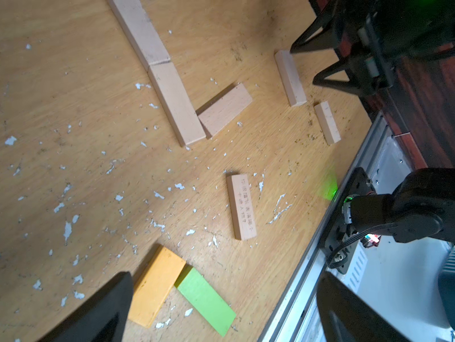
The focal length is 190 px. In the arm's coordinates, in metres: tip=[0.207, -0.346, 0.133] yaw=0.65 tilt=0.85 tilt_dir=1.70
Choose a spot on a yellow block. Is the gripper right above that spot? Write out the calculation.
Yellow block: at (157, 286)
Going straight down, the gripper lands at: (166, 253)
Gap right in the image ≈ -0.006 m
Gap up in the image ≈ -0.027 m
Image right, in the arm's axes = (cos(yaw), sin(yaw)) = (cos(0.65), sin(0.65)) = (0.796, 0.605)
Image up, in the arm's axes = (-sin(yaw), cos(yaw)) = (-0.605, 0.796)
Move = gap right * image right + gap up * image up = -0.006 * (0.796, 0.605) + (-0.027) * (-0.605, 0.796) = (0.012, -0.025) m
Target = tip + move = (0.207, -0.346) + (0.012, -0.025) = (0.219, -0.371) m
Length of the move = sqrt(0.012^2 + (-0.025)^2) = 0.028 m
Lined up (within 0.02 m)? 0.028 >= 0.02, so no
